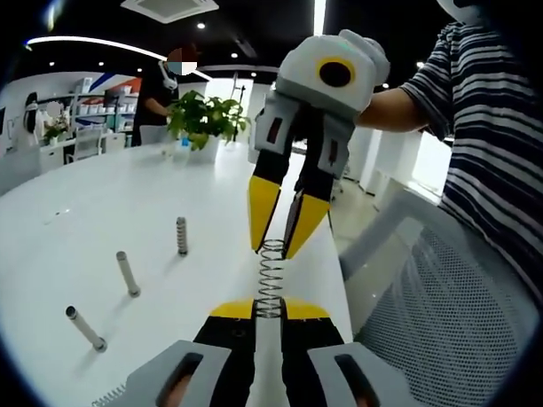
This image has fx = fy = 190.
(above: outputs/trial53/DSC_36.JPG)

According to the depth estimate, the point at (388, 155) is 413.3 cm from the camera.
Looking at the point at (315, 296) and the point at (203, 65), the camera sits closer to the point at (315, 296).
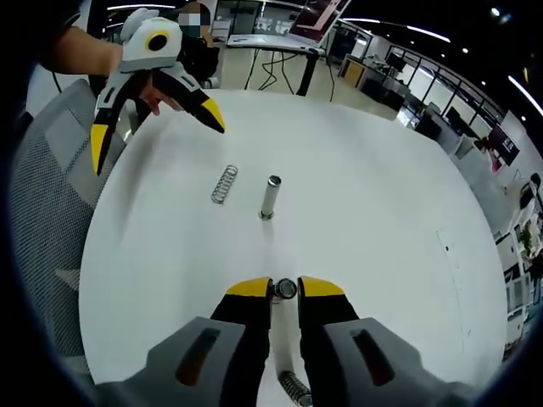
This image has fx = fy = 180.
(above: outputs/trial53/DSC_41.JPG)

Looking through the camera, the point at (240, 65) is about 286.0 cm away.
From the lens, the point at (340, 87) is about 345.1 cm away.
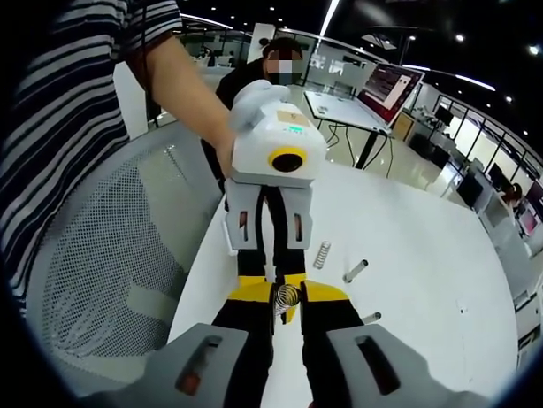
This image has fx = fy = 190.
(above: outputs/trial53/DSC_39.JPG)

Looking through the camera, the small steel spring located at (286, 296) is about 11.8 cm away.
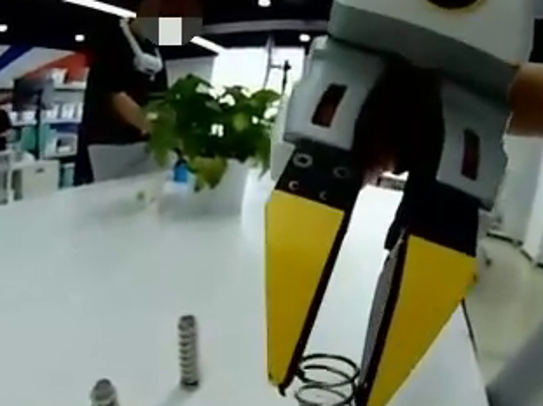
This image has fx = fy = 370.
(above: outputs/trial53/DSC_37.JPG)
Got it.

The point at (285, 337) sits 8.1 cm from the camera.
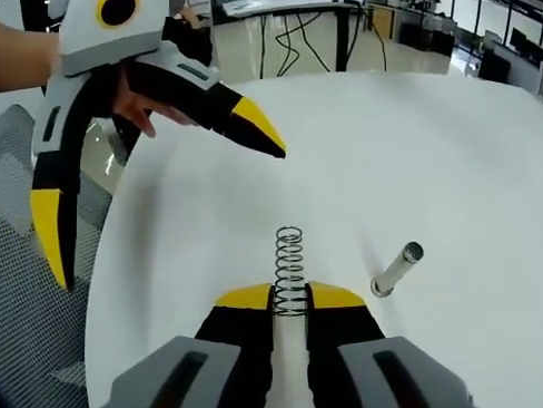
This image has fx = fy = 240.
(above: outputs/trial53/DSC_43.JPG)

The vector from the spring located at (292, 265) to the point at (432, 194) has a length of 15.5 cm.
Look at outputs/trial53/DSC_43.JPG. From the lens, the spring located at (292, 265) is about 17.0 cm away.
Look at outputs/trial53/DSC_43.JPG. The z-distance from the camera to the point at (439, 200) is 18.9 cm.
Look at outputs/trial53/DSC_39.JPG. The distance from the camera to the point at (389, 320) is 22.0 cm.
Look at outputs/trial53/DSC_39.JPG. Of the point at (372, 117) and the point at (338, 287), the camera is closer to the point at (338, 287).
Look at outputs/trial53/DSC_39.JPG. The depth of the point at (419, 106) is 354.2 cm.
